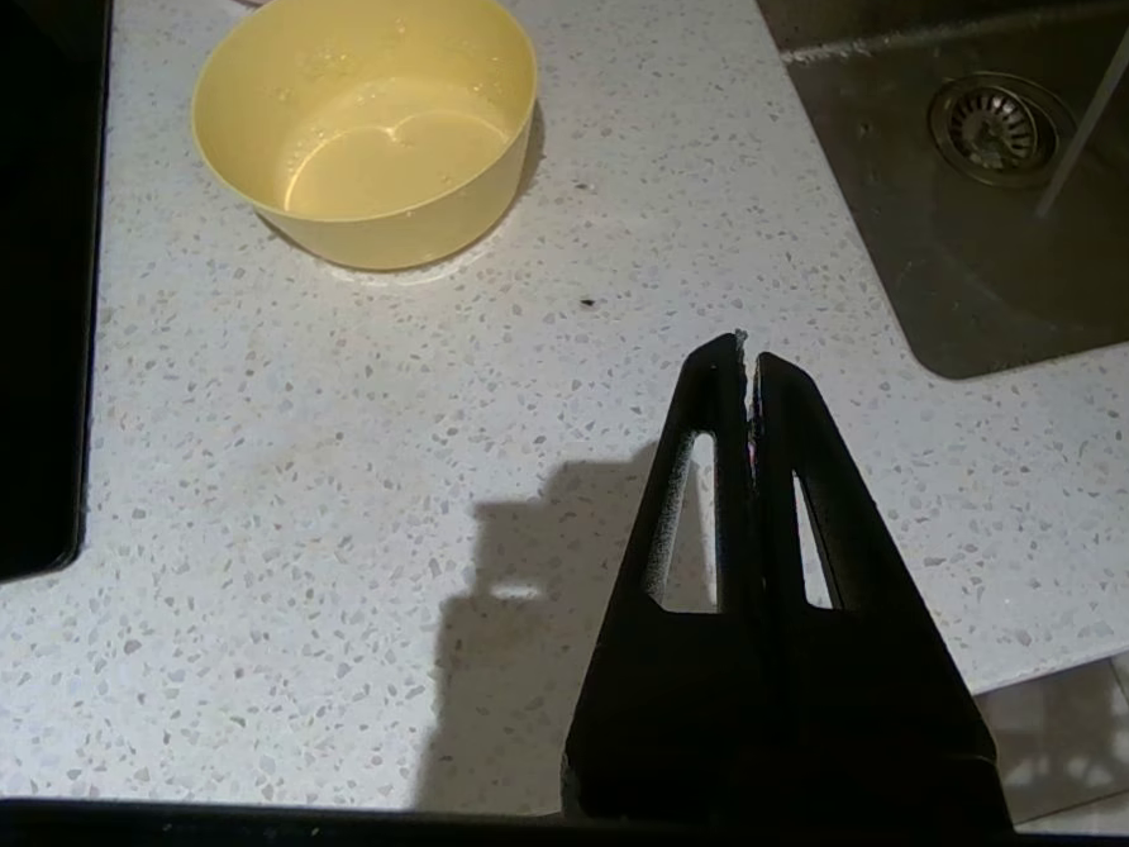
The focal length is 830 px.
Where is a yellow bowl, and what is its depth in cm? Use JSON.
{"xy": [366, 113], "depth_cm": 35.7}
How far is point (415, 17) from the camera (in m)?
0.34
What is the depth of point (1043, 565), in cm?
26.8
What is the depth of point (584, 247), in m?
0.33
